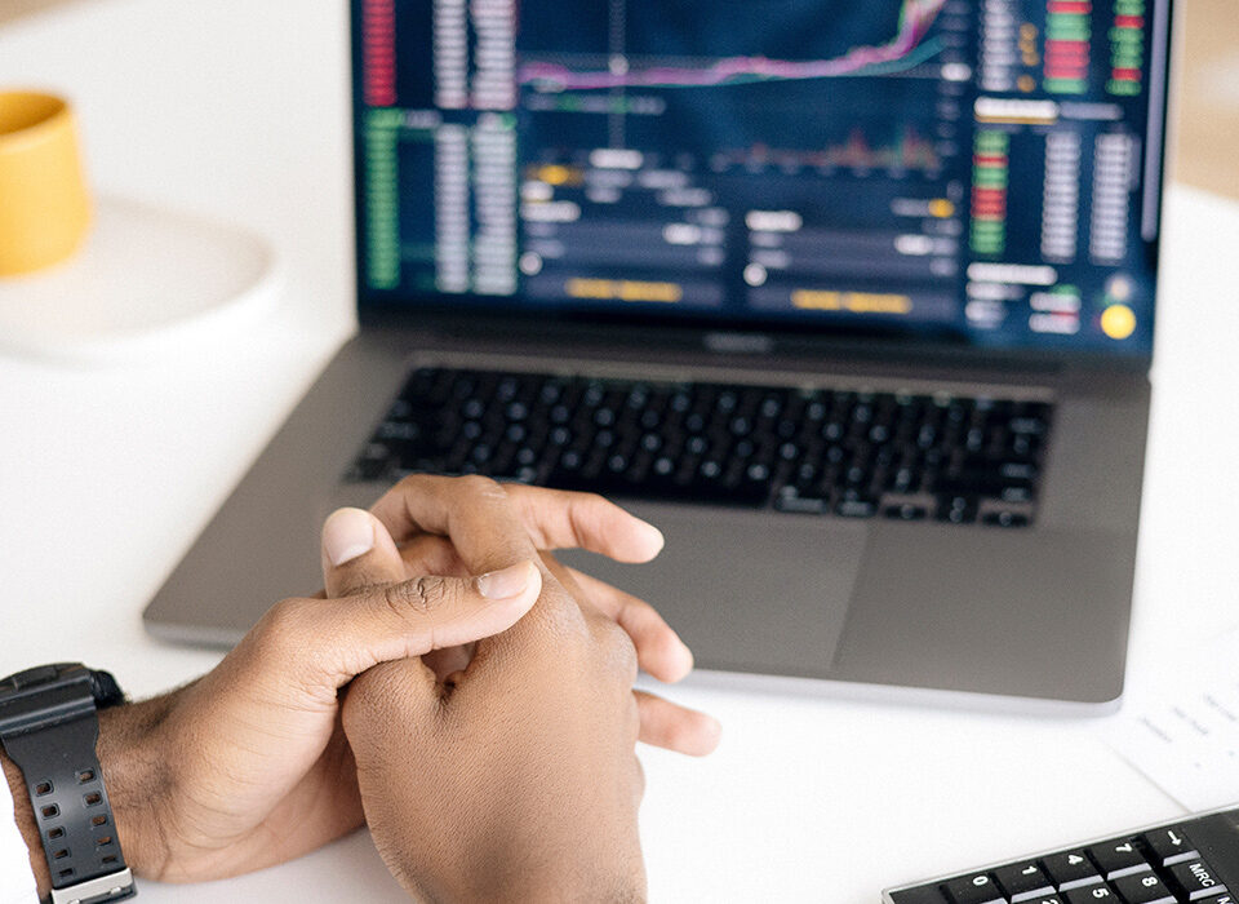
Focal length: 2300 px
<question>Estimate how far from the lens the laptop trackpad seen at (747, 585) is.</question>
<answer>Around 873 millimeters</answer>
